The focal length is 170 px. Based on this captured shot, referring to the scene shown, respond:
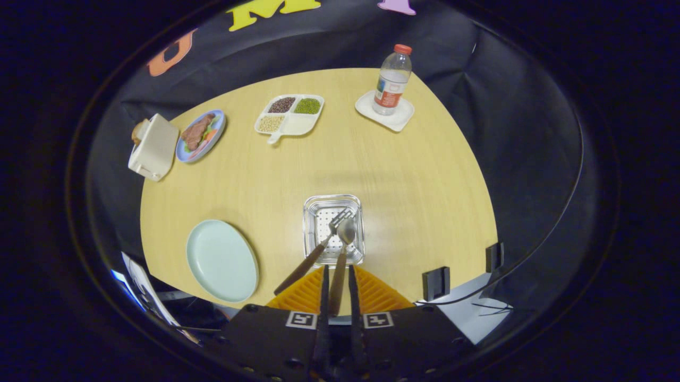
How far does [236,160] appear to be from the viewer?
13.54 inches

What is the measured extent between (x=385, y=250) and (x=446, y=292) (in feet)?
0.559

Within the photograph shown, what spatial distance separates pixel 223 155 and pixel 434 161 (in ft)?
1.707

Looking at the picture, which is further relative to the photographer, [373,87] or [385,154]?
[373,87]

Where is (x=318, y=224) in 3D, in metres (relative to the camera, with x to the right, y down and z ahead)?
(-0.046, 0.058, 0.291)

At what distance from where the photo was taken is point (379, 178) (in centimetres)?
32.9

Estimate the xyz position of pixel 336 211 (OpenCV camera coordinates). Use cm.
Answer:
(-1.5, 3.3, 29.9)

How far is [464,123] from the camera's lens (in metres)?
0.655

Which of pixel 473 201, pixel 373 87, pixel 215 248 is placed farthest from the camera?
pixel 373 87

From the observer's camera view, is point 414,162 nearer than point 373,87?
Yes

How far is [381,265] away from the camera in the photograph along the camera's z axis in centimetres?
27.6

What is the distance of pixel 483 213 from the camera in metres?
0.303

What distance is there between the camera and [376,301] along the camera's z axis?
3.19 inches

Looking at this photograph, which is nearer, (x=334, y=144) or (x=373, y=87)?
(x=334, y=144)

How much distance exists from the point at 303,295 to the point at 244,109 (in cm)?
57.8

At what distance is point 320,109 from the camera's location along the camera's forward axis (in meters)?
0.375

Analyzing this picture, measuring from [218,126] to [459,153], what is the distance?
69.2 centimetres

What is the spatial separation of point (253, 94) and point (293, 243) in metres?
0.578

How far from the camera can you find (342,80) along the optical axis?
44.6cm

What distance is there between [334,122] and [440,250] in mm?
396

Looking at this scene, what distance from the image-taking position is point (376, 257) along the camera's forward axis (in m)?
0.281

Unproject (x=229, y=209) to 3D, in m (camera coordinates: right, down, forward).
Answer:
(-0.247, 0.037, 0.306)

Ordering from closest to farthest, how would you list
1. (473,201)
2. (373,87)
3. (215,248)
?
1. (215,248)
2. (473,201)
3. (373,87)
